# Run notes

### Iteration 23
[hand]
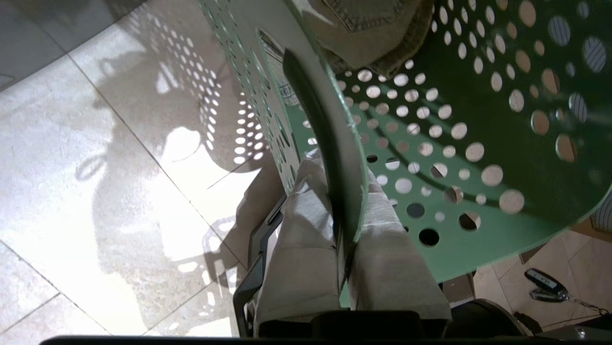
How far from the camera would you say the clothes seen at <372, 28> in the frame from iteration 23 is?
13.4 inches.
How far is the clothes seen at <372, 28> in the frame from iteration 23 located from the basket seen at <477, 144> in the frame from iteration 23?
6.6 inches.

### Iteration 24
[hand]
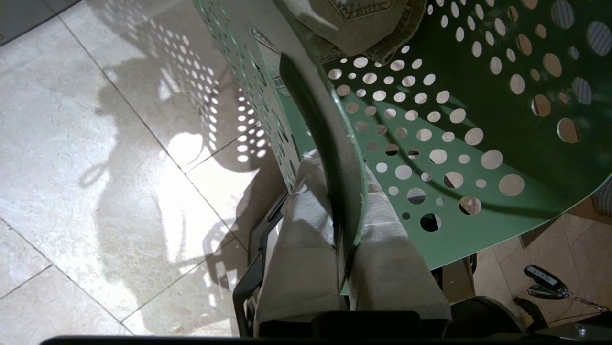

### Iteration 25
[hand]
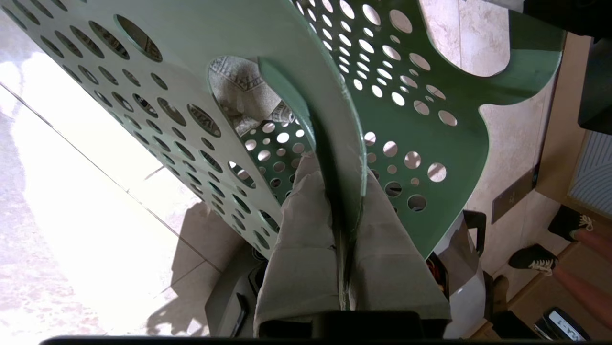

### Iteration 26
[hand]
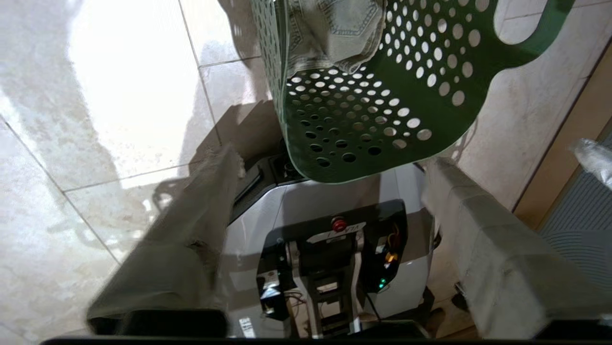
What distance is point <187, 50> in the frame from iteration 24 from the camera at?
27.5 inches.
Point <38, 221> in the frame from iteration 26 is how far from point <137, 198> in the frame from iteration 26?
7.8 inches.
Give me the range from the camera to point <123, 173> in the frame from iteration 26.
25.2 inches.
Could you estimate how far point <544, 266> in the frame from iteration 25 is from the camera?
58.1 inches.
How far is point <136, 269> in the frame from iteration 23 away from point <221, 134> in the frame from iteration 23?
14.8 inches.
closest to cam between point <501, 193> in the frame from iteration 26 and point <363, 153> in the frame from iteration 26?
Point <363, 153> in the frame from iteration 26.
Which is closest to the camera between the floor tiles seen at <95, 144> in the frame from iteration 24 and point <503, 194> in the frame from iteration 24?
Point <503, 194> in the frame from iteration 24.
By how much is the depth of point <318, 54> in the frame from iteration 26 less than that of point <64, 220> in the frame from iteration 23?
4.0 inches.
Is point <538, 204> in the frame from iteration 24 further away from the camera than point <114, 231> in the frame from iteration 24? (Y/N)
N.
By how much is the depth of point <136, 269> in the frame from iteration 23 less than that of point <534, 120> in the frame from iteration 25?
9.8 inches.
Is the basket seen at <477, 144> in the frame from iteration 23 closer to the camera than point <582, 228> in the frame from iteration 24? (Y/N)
Y.
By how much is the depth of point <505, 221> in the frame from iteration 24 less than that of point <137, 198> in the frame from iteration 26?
17.1 inches.
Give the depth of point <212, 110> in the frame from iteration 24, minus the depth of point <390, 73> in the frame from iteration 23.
14.8 inches.
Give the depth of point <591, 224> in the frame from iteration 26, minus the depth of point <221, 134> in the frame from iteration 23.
8.2 inches.
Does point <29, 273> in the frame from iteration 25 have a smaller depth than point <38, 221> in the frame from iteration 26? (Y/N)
Y.
